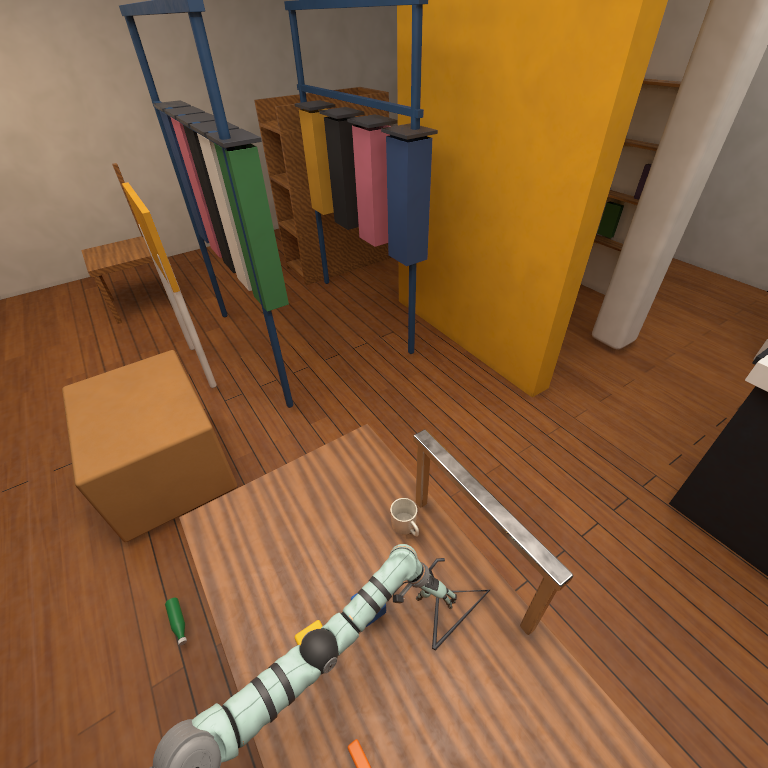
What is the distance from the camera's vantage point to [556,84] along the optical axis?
2.09 meters

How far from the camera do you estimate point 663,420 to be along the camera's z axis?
2.91m

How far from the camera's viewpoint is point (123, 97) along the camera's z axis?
4125 millimetres

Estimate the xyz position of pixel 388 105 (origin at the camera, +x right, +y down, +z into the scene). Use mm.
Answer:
(27, -1679, 2560)

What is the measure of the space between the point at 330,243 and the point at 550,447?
2.96m

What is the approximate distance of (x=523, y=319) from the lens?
2.89 metres

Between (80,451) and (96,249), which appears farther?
(96,249)

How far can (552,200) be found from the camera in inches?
92.80

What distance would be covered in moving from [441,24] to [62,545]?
145.47 inches

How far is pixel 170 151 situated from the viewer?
10.176ft

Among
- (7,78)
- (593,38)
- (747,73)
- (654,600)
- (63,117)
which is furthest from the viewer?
(63,117)

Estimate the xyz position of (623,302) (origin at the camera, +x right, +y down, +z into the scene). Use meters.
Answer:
(1.837, -0.625, 3.258)

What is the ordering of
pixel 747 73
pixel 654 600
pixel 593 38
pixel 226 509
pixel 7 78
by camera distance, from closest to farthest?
pixel 226 509 → pixel 593 38 → pixel 654 600 → pixel 747 73 → pixel 7 78

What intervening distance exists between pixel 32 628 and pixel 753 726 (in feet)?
10.38

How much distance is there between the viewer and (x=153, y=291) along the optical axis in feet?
14.72

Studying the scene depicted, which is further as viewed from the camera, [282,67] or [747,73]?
[282,67]

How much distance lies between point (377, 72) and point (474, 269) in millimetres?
3853

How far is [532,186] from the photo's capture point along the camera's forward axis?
242.9cm

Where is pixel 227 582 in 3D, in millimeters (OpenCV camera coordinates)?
(-496, 629, 1346)

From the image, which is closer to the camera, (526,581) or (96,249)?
(526,581)

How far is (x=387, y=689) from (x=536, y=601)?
458mm

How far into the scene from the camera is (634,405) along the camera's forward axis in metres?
3.03

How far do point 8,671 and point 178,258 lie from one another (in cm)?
430.4
